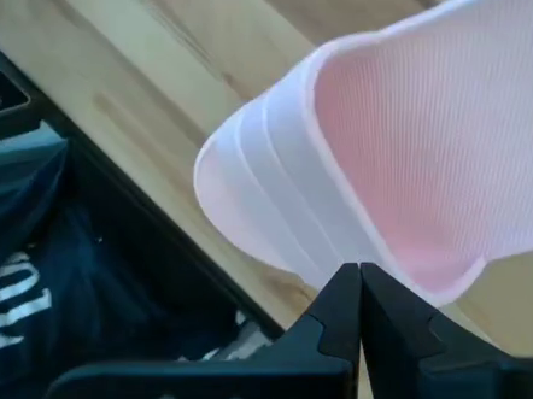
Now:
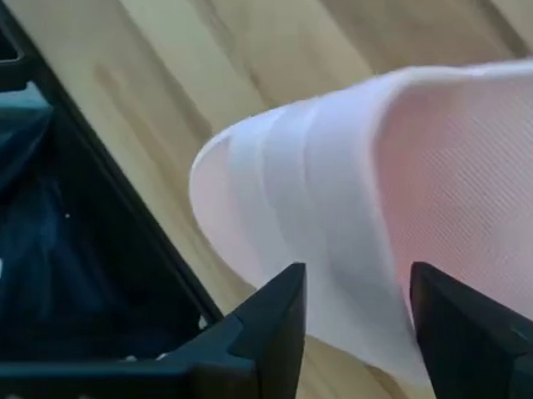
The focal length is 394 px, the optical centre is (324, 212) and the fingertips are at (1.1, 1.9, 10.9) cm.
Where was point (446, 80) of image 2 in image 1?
[366, 43]
